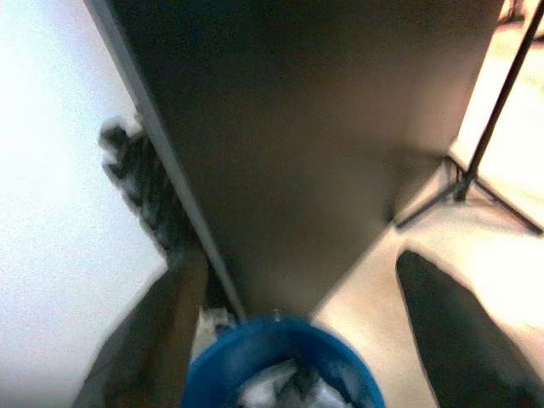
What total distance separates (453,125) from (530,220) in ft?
1.10

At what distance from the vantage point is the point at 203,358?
0.54 m

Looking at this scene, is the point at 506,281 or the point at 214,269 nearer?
the point at 214,269

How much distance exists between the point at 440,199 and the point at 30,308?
3.152 feet

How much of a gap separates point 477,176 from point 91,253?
0.97 m

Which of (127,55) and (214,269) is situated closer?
(127,55)

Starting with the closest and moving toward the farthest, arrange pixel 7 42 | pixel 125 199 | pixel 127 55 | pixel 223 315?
pixel 127 55 → pixel 7 42 → pixel 125 199 → pixel 223 315

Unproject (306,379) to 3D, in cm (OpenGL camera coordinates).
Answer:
(5.6, -30.8, -60.0)

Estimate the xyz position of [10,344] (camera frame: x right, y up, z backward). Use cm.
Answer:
(-37.6, -19.9, -48.3)

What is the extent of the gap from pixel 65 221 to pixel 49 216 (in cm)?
2.2

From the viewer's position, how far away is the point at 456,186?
0.96 metres

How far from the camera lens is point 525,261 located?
0.88 metres

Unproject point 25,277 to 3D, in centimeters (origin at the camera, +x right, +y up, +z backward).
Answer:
(-32.9, -9.6, -44.8)

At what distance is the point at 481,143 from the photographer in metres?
0.88

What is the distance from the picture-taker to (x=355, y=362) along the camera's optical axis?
1.639 feet

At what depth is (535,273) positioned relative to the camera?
0.86m

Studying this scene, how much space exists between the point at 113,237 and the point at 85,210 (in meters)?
0.07

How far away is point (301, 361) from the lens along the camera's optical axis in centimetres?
62.9

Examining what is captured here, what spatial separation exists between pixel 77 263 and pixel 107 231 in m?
0.06

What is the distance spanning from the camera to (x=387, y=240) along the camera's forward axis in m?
0.96

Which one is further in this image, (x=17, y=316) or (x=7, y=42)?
(x=17, y=316)

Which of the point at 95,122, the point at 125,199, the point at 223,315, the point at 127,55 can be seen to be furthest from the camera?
the point at 223,315

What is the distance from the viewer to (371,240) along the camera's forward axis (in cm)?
91.0
